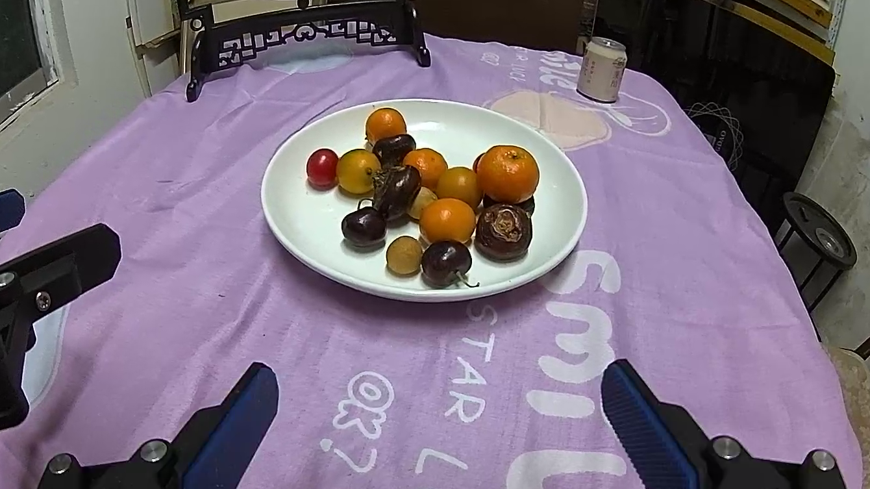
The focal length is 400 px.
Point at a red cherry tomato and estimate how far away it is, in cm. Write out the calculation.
Location: (322, 167)
Opposite edges: (319, 190), (323, 148)
Size in the image = √((323 − 319)² + (190 − 148)²) = 42 px
Physical size ≈ 3.5 cm
Distance from the camera = focal length × physical size ÷ size in the image = 400 × 3.5 ÷ 42 = 33.3 cm
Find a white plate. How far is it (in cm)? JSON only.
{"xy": [293, 212], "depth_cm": 29.0}
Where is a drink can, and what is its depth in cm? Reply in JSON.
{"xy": [602, 71], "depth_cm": 49.9}
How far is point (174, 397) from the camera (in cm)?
18.8
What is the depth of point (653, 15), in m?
0.931
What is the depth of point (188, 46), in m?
1.160
